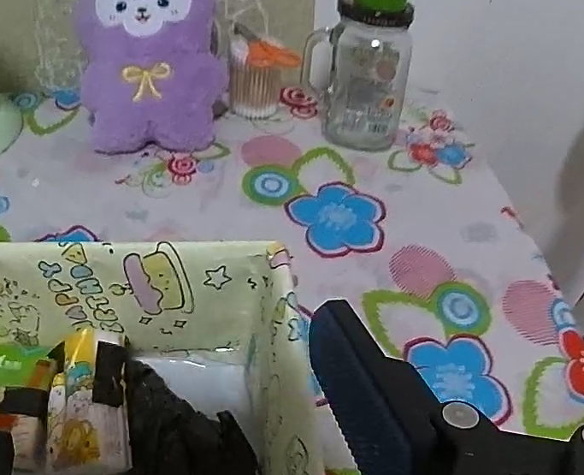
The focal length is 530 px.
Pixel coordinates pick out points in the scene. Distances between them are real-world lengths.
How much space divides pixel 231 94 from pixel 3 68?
279 mm

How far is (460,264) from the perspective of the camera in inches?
16.07

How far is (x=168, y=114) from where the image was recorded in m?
0.455

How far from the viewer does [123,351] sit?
0.827 ft

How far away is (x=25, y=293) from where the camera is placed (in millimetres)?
253

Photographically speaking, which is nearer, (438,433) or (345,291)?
(438,433)

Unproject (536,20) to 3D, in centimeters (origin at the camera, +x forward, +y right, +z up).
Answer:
(60.0, 34.0, 25.9)

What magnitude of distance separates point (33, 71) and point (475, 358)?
549mm

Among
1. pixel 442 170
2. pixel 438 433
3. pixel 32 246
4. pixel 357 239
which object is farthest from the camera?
pixel 442 170

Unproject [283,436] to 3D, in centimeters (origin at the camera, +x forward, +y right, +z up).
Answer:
(20.7, 0.0, -8.1)

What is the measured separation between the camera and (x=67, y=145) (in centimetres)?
47.8

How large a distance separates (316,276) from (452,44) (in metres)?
0.389

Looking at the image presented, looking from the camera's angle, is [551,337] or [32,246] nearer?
[32,246]

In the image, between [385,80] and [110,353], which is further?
[385,80]

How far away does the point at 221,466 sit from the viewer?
22.6 cm

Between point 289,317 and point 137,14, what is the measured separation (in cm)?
33.8

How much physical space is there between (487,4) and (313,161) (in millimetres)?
322

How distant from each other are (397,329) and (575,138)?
575 millimetres

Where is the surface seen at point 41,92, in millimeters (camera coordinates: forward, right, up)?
(551, -291, 170)

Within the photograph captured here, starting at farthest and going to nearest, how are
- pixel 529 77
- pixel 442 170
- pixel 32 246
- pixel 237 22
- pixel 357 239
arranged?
pixel 529 77
pixel 237 22
pixel 442 170
pixel 357 239
pixel 32 246

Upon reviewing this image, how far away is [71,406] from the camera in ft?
0.749

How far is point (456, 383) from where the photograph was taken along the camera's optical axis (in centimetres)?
32.6

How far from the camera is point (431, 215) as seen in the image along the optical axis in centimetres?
44.9
